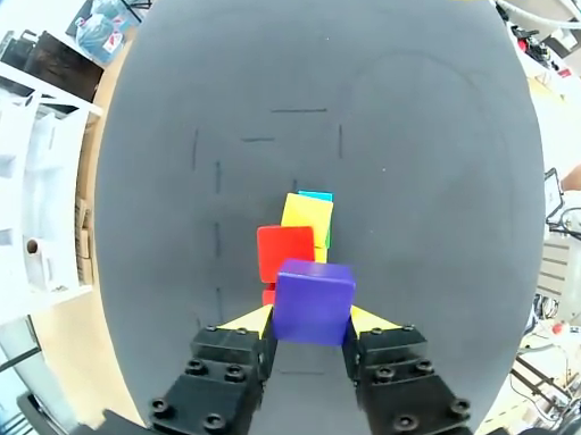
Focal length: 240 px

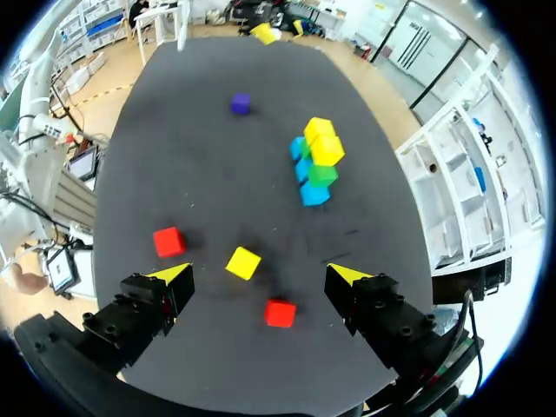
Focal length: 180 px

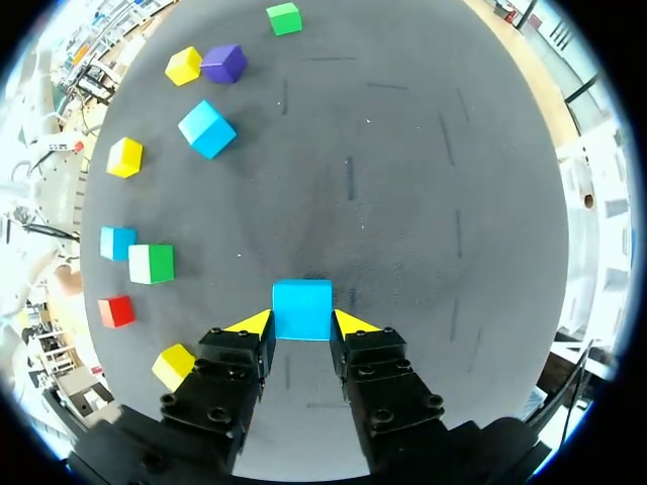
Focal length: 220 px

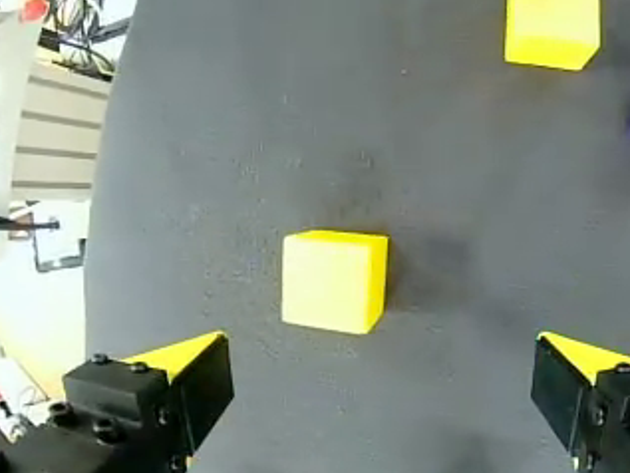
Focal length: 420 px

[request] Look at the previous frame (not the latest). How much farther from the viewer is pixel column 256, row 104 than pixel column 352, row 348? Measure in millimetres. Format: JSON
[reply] {"result_mm": 82}
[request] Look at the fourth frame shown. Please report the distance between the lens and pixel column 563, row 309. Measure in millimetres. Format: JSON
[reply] {"result_mm": 134}
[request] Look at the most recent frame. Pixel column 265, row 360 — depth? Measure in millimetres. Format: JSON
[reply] {"result_mm": 182}
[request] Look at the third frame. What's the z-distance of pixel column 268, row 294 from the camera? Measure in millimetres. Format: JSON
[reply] {"result_mm": 143}
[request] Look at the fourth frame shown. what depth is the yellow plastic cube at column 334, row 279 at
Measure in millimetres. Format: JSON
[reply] {"result_mm": 132}
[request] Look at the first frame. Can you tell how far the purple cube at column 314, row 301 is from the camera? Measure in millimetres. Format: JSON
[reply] {"result_mm": 91}
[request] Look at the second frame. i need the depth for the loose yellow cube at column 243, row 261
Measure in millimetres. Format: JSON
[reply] {"result_mm": 207}
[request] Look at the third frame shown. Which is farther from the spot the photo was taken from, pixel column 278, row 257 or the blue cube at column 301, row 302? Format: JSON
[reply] {"result": "pixel column 278, row 257"}
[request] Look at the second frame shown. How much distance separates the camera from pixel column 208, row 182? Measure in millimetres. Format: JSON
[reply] {"result_mm": 264}
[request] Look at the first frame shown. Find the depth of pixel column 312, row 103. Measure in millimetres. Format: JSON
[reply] {"result_mm": 239}
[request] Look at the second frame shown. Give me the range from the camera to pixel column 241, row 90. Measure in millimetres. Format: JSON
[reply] {"result_mm": 352}
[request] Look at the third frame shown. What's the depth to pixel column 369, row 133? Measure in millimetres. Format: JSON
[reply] {"result_mm": 140}
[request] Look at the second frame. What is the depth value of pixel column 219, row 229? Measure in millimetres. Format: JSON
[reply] {"result_mm": 244}
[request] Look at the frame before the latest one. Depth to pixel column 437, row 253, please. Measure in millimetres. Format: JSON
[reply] {"result_mm": 131}
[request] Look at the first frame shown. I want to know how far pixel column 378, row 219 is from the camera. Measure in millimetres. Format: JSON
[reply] {"result_mm": 235}
